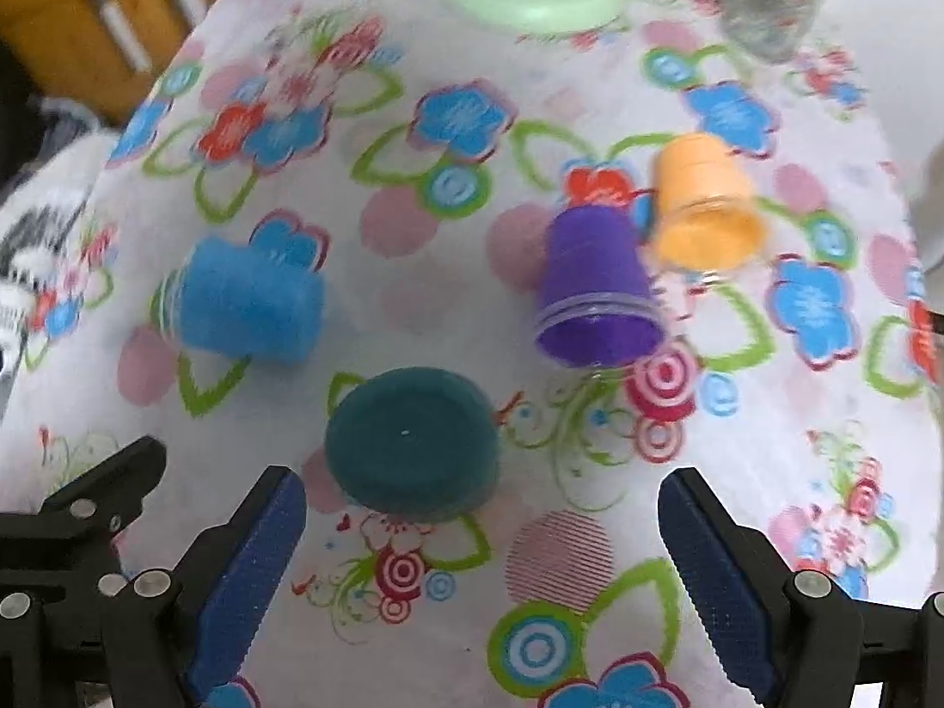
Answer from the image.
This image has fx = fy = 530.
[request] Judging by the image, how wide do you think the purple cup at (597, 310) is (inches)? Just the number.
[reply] 2.2
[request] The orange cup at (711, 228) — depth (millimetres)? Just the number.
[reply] 321
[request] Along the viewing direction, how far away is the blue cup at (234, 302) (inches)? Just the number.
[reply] 10.2
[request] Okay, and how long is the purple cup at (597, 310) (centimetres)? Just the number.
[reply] 9.2
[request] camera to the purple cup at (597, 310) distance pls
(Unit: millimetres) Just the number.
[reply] 239
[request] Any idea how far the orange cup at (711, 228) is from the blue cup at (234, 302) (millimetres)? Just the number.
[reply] 294
